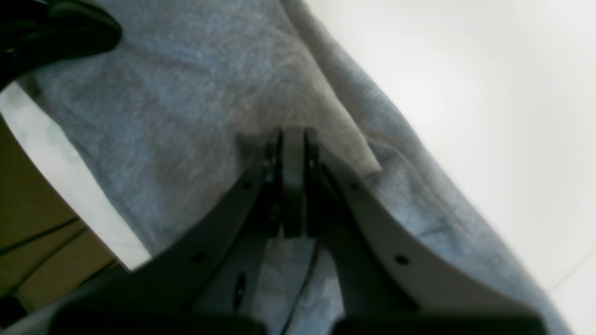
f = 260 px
<question>Would you say the spot at (x=233, y=44) lies more than 3 inches from where the camera is? Return a boolean.</question>
<answer>true</answer>
<question>how far apart the spot at (x=509, y=203) and the spot at (x=573, y=82)
Use inches.</question>
<answer>About 3.1 inches.</answer>
<question>Estimate the camera's range to the spot at (x=573, y=82). Use inches.</question>
<answer>5.8 inches from the camera.</answer>
<question>How far back from the lens is the spot at (x=586, y=59)? Use inches.</question>
<answer>That's 5.6 inches.</answer>
<question>Estimate the camera's range to the spot at (x=410, y=128). Use inches.</question>
<answer>Roughly 5.9 inches from the viewpoint.</answer>
<question>In this photo, does the spot at (x=509, y=203) lie less than 3 inches from the point the shot was taken from? Return a boolean.</question>
<answer>false</answer>
<question>what is distance of the spot at (x=127, y=53) to the camera
Use inches.</question>
<answer>Looks like 6.0 inches.</answer>
<question>From where this photo was taken, how far away is the spot at (x=491, y=141)? Use inches.</question>
<answer>About 6.3 inches from the camera.</answer>
